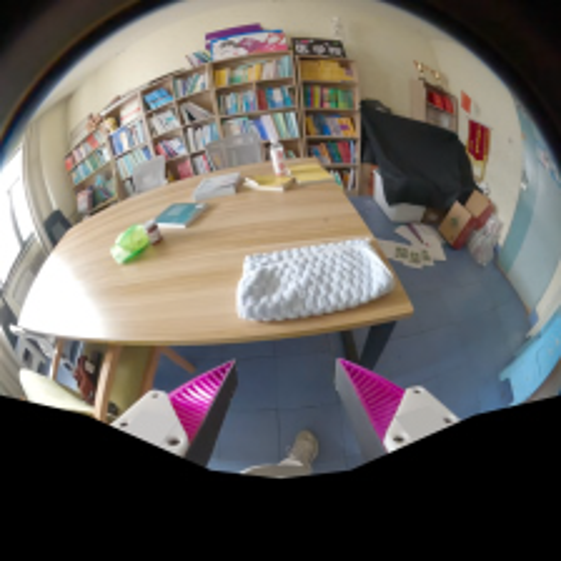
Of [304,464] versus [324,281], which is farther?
[304,464]

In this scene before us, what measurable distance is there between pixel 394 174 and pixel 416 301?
1.171 meters

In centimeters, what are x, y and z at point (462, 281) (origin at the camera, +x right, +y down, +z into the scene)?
(146.0, 1.5, 130.3)

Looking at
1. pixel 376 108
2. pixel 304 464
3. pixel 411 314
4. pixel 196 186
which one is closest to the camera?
pixel 411 314

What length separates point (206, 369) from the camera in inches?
44.40

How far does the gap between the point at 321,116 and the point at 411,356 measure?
230.4cm

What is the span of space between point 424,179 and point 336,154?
987mm

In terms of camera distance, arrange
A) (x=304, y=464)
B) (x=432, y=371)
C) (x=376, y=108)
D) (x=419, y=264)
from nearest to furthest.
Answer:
(x=304, y=464)
(x=432, y=371)
(x=419, y=264)
(x=376, y=108)

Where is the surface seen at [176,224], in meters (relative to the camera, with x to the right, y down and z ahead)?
(-0.423, -0.226, 0.799)

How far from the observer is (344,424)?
0.847 meters

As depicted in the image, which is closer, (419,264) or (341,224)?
(341,224)

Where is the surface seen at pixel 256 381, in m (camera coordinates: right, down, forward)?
(-0.127, 0.535, 1.059)

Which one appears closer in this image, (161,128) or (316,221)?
(316,221)

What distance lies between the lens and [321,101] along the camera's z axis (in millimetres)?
1650

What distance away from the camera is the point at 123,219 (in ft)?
3.441

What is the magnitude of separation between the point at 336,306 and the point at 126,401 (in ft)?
2.823

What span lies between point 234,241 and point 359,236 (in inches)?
15.49

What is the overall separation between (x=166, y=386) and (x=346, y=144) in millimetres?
2699

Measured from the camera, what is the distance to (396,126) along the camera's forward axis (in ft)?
5.212

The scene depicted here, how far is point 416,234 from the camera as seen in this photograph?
1.749m

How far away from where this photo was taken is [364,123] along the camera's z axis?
1.686m

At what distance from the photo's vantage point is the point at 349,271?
19.35 inches

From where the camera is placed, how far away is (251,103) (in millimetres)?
1658
